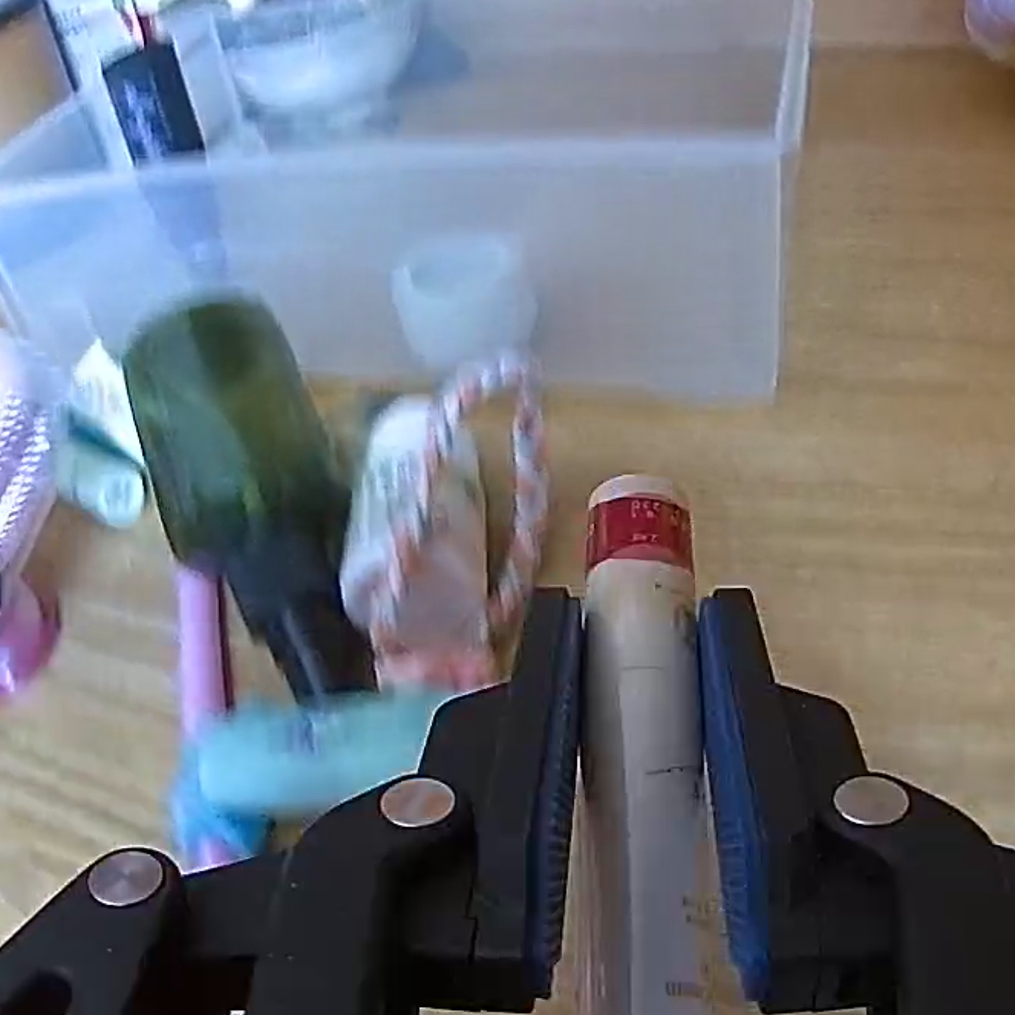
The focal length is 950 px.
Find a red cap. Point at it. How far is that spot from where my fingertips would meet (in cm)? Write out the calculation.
Where the fingertips would meet: at (636, 650), depth: about 12.9 cm
Red cap: at (639, 527), depth: about 12.7 cm
Ahead = object depth - fingertip depth = 12.7 - 12.9 = -0.2 cm
Right of the fingertips: about 0.0 cm
Down from the fingertips: about -1.8 cm
Straight-line distance = sqrt(ahead^2 + right^2 + down^2) = sqrt((-0.2)^2 + 0.0^2 + (-1.8)^2) = 1.8 cm
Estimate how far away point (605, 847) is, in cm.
9.6
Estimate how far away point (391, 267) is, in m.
0.230
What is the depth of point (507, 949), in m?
0.063
